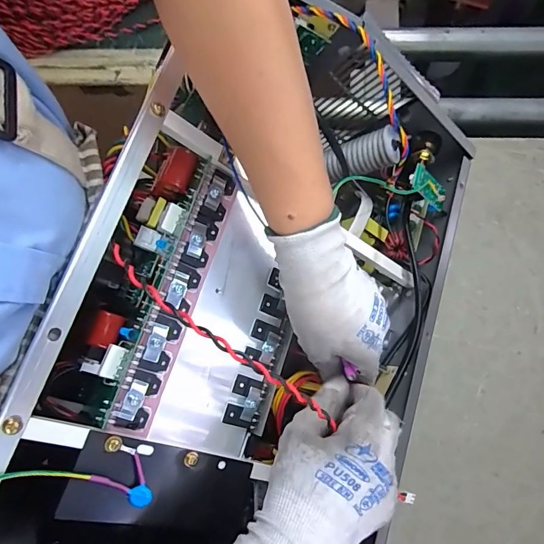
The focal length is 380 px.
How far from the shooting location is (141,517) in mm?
237

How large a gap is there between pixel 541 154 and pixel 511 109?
0.114m

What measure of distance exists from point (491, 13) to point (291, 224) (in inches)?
33.87

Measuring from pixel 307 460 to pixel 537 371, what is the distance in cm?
40.8

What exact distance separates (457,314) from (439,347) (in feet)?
0.185

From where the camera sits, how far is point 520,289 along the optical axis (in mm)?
513

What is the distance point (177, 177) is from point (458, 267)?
0.398m

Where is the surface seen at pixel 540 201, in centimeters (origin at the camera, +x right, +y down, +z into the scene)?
(40.4, -10.2, 56.2)

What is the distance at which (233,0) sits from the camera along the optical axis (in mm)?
216

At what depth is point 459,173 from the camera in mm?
417

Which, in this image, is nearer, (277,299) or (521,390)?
(277,299)

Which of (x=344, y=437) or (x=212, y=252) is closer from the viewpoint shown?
(x=344, y=437)

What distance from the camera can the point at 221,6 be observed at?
21.8 cm

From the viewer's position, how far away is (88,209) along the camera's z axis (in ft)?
0.889

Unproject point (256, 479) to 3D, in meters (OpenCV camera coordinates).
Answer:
(-0.011, 0.163, 0.282)

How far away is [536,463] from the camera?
0.424 metres

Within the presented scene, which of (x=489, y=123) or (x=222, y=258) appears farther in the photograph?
(x=489, y=123)

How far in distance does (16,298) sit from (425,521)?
1.569 ft

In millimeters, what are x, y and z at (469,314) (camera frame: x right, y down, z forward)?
(275, 61, 508)

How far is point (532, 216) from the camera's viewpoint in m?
0.556

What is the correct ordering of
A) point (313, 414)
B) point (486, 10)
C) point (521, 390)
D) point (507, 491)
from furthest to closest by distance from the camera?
point (486, 10)
point (521, 390)
point (507, 491)
point (313, 414)

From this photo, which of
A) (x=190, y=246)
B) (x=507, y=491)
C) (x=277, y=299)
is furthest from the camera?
(x=507, y=491)

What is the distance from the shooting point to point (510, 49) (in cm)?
72.3
